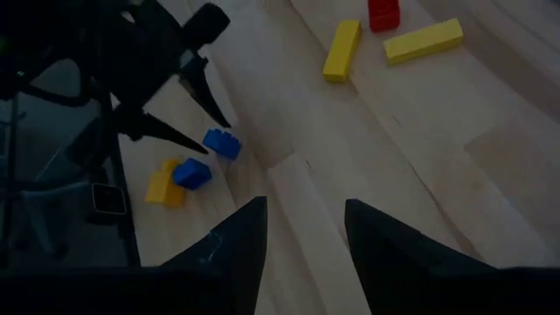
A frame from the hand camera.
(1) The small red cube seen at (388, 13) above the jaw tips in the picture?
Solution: Yes.
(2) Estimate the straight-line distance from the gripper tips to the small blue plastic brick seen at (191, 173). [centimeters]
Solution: Roughly 24.8 centimeters.
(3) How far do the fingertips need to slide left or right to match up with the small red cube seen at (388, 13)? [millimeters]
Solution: Close to 103 millimeters to the right.
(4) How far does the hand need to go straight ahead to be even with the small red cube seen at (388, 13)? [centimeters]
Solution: The small red cube seen at (388, 13): 24.7 centimeters.
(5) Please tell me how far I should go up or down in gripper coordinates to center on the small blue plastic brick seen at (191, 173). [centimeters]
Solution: Move the gripper 7.6 centimeters down.
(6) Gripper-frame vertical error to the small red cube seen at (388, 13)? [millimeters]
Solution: It's 96 millimeters up.
